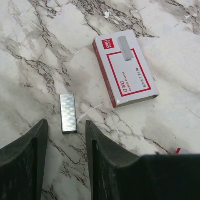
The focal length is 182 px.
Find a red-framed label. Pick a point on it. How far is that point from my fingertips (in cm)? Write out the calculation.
Where the fingertips would meet: pixel (67, 124), depth ≈ 14.9 cm
Red-framed label: pixel (125, 68), depth ≈ 16.0 cm
Ahead = object depth - fingertip depth = 16.0 - 14.9 = 1.1 cm
Right of the fingertips ≈ 5.1 cm
Down from the fingertips ≈ -4.8 cm
Distance = √(ahead² + right² + down²) = √(1.1² + 5.1² + (-4.8)²) = 7.1 cm
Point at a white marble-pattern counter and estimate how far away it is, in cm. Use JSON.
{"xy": [188, 138], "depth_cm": 15.2}
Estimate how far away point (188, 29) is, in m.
0.186
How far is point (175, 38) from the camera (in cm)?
18.3
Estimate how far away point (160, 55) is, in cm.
17.7
